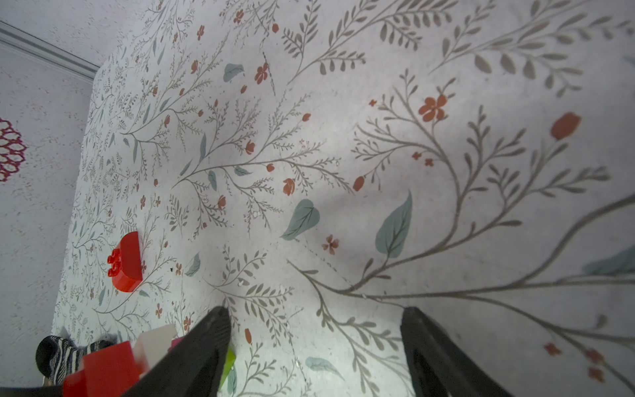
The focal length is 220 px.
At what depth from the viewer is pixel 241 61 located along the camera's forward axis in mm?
211

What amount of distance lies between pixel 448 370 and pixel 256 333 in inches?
5.18

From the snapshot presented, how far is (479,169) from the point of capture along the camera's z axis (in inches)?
3.87

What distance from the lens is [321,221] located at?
0.459 feet

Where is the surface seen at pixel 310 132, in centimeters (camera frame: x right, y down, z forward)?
(-0.3, -4.0, 15.4)

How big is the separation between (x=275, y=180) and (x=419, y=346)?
12.6cm

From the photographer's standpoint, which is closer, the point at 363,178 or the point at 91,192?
the point at 363,178

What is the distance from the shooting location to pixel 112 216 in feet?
1.179

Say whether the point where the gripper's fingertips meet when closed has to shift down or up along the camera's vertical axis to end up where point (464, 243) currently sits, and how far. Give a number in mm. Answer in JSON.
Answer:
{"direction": "up", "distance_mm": 30}

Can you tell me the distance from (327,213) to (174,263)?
0.192 m

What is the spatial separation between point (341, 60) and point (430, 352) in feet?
0.498

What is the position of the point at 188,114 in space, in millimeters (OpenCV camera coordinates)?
(-147, -86, 258)

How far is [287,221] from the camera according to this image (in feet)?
0.510

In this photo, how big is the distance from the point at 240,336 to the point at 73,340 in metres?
0.453

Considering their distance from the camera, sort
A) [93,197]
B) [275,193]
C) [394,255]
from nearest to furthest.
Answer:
1. [394,255]
2. [275,193]
3. [93,197]

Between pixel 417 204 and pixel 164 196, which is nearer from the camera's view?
pixel 417 204

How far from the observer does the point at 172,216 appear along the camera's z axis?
0.249 m

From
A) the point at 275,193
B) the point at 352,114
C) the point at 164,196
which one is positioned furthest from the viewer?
the point at 164,196

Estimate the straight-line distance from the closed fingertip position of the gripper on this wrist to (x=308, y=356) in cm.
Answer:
5.6

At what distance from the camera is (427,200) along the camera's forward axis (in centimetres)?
10.8

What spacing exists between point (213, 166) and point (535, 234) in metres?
0.227

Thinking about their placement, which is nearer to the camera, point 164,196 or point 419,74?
point 419,74

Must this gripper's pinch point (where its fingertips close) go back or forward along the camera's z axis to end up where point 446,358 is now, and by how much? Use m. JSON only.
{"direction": "back", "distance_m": 0.029}

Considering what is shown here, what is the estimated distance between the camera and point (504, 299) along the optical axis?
0.088m

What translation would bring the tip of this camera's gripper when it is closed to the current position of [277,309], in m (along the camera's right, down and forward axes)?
(-0.026, 0.022, 0.056)

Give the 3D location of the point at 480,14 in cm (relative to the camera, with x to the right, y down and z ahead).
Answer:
(7.9, -8.0, 10.6)

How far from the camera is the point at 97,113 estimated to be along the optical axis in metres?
0.497
